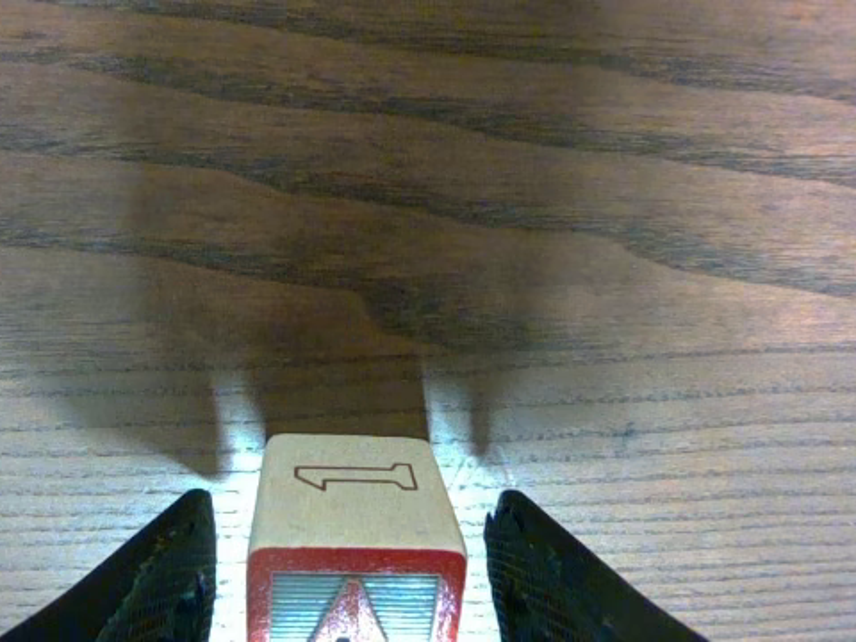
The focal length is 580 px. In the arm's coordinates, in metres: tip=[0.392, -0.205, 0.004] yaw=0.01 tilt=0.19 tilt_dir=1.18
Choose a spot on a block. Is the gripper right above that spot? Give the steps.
Block: at (357, 553)
Going straight down, the gripper lands at: (342, 526)
Gap right in the picture: about 0.001 m
Gap up in the picture: about 0.009 m (as if seen from straight overhead; perspective puts the point's pixel below the landing spot)
Picture right, in the arm's axes = (cos(yaw), sin(yaw)) = (cos(0.01), sin(0.01)) = (1.000, 0.010)
Picture up, in the arm's axes = (-sin(yaw), cos(yaw)) = (-0.010, 1.000)
Move = gap right * picture right + gap up * picture up = 0.001 * (1.000, 0.010) + 0.009 * (-0.010, 1.000) = (0.001, 0.009) m
Goal = tip + move = (0.392, -0.205) + (0.001, 0.009) = (0.393, -0.196) m
Length of the move = sqrt(0.001^2 + 0.009^2) = 0.009 m
Lined up (within 0.02 m)? 0.009 < 0.02, so yes
